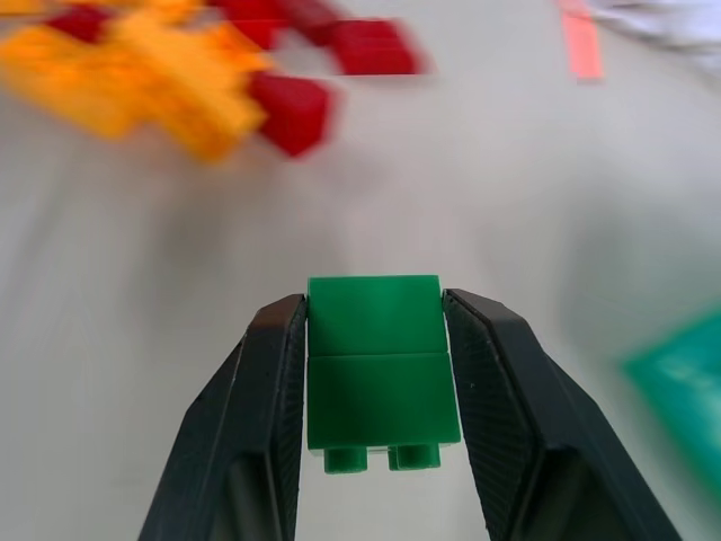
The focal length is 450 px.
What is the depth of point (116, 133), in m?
0.205
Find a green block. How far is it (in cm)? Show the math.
Location: (381, 362)
Endpoints: (379, 276), (384, 446)
Span in the image = √((384 - 379)² + (446 - 276)²) = 170 px
Actual span ≈ 3.7 cm
Depth = focal length × actual span / span in the image = 450 × 3.7 / 170 = 9.8 cm
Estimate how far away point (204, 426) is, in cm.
6.2
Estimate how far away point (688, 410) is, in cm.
17.5
